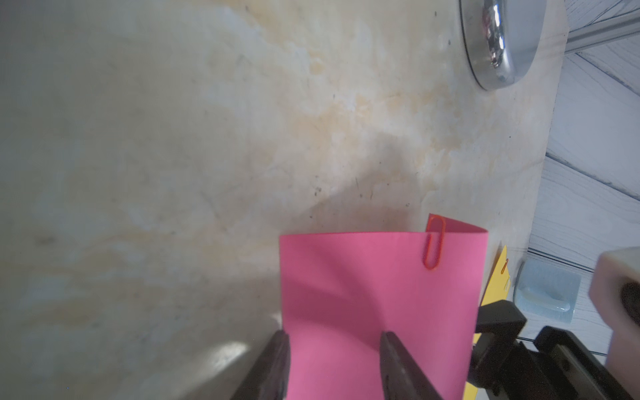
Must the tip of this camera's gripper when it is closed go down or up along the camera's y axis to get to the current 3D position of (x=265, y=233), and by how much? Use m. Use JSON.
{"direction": "up", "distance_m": 0.043}

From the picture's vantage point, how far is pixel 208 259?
6.9cm

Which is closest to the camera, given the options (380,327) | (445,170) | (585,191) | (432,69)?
(380,327)

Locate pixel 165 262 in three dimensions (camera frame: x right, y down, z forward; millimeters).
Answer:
(-45, 13, 62)

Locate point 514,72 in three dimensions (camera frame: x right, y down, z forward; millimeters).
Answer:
(150, -106, 179)

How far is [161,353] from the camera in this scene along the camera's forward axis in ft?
0.210

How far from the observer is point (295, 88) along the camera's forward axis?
0.262 feet

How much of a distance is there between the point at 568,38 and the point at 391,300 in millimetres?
666

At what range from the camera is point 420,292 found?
9.3cm

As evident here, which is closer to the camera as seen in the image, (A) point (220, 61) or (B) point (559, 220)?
(A) point (220, 61)

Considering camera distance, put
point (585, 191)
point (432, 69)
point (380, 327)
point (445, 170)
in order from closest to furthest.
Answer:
1. point (380, 327)
2. point (432, 69)
3. point (445, 170)
4. point (585, 191)

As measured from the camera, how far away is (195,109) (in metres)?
0.062

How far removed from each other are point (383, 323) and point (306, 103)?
0.279ft

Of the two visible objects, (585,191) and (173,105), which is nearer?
(173,105)

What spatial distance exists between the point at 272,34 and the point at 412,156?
9.7cm

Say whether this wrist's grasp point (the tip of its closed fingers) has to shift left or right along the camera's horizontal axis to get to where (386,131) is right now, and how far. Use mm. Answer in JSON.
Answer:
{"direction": "right", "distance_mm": 30}

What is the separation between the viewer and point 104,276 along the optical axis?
2.14 inches

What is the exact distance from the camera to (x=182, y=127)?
0.198 feet

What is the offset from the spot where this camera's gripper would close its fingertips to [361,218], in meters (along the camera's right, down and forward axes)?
(0.017, -0.047, 0.018)

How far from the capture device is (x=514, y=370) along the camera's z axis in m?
0.145

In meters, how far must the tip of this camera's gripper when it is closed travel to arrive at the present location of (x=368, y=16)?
0.131

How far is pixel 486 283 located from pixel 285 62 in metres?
0.346

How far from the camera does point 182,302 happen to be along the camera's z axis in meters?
0.066

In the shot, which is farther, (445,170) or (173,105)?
(445,170)

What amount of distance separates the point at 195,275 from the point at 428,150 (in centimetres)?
14.6

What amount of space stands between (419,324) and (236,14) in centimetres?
12.2

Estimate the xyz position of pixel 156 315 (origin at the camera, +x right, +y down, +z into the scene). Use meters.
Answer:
(-0.048, 0.027, 0.062)
